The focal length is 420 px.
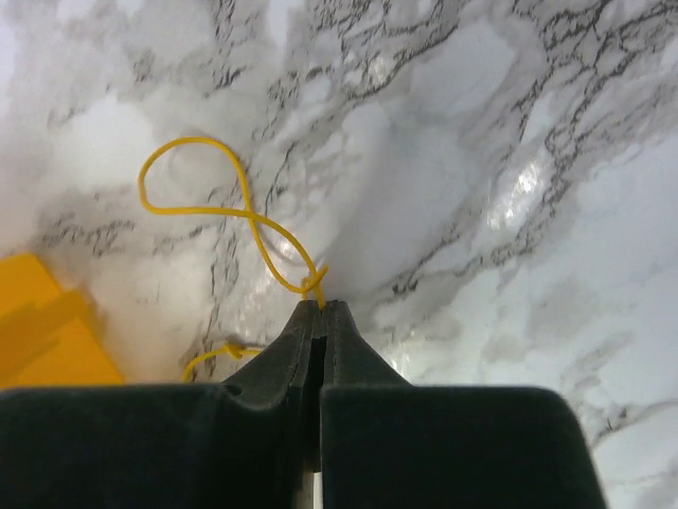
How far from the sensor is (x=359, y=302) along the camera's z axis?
0.513 feet

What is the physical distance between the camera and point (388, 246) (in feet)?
0.488

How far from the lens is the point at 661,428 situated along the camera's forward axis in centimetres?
16.1

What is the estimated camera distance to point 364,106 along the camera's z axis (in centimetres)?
13.5

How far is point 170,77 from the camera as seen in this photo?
0.138m

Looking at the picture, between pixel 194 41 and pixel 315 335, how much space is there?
103 millimetres

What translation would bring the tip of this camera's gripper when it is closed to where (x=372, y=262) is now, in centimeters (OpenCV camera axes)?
(1.7, -1.8, 0.2)

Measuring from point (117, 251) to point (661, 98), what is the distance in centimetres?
19.4

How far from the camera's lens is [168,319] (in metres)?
0.166

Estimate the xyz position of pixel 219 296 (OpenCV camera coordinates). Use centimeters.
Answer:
(-4.7, 1.5, 16.1)

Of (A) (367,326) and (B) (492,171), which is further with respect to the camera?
(A) (367,326)

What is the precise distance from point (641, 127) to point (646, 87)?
12mm

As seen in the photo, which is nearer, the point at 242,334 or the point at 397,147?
the point at 397,147

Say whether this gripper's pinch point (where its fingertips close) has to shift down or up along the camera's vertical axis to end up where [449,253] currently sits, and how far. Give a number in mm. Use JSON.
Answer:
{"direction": "up", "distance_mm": 21}

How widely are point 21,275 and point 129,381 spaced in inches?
2.35

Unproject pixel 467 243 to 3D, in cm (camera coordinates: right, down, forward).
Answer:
(4.4, -0.5, 14.6)

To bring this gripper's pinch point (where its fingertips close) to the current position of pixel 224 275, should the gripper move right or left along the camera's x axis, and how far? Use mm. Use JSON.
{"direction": "left", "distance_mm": 39}

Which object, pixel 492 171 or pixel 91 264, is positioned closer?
pixel 492 171

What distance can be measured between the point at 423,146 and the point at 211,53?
0.076 metres

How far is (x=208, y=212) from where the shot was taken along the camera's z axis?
15.1 centimetres

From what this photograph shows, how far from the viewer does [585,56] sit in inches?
4.93

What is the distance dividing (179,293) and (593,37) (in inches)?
6.50

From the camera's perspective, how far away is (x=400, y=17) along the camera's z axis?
12.7cm

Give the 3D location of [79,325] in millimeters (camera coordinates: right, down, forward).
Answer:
(-102, 26, 160)

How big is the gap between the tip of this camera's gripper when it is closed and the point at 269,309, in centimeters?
2.5
